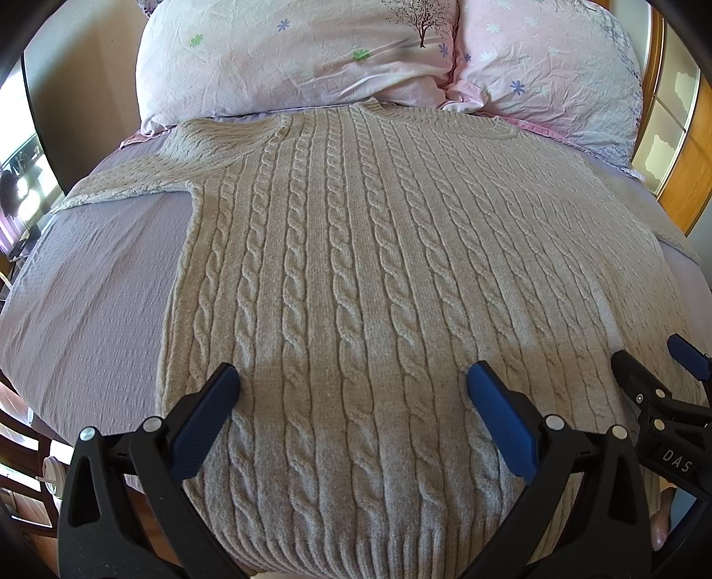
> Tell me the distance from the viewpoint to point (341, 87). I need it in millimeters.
Roughly 290 mm.
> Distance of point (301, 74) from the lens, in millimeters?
Roughly 266 mm.
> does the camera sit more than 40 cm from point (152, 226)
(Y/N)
N.
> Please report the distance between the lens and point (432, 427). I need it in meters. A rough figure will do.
Roughly 0.10 m.
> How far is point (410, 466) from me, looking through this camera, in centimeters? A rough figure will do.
Roughly 9 cm.
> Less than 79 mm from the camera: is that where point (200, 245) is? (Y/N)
N.
